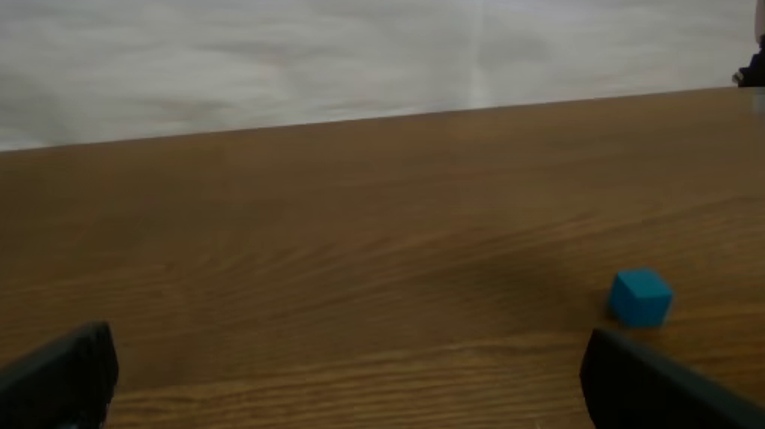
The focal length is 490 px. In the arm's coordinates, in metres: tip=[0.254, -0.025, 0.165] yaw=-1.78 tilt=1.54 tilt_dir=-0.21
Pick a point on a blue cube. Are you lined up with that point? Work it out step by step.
Blue cube: pixel (639, 297)
Where the gripper would land if lowered straight down: below the picture
Gap right in the picture ≈ 0.175 m
Gap up in the picture ≈ 0.180 m
Picture right, in the arm's axes = (cos(yaw), sin(yaw)) = (cos(-1.78), sin(-1.78)) = (-0.208, -0.978)
Picture up, in the arm's axes = (-sin(yaw), cos(yaw)) = (0.978, -0.208)
Move = gap right × picture right + gap up × picture up = 0.175 × (-0.208, -0.978) + 0.180 × (0.978, -0.208) = (0.140, -0.209) m
Goal = tip + move = (0.254, -0.025) + (0.140, -0.209) = (0.394, -0.234) m
Length of the move = √(0.140² + (-0.209)²) = 0.252 m
Lined up (within 0.02 m)? 0.252 ≥ 0.02, so no
